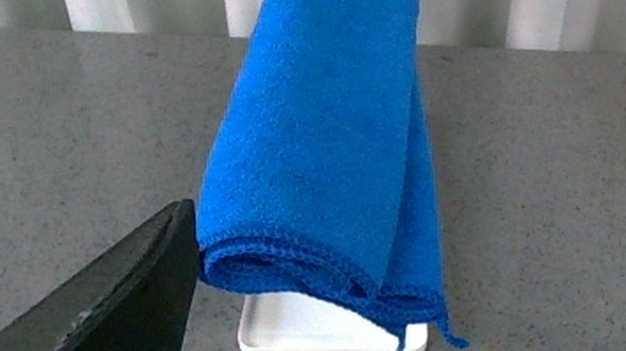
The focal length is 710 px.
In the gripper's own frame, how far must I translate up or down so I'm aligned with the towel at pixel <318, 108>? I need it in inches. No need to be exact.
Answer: 5 in down
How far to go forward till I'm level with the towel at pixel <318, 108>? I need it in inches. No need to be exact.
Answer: ~9 in
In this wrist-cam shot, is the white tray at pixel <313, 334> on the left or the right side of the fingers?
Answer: Left
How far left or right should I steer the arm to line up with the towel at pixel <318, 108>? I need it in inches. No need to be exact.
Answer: 2 in to the left
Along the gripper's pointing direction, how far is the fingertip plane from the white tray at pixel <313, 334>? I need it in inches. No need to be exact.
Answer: ~8 in
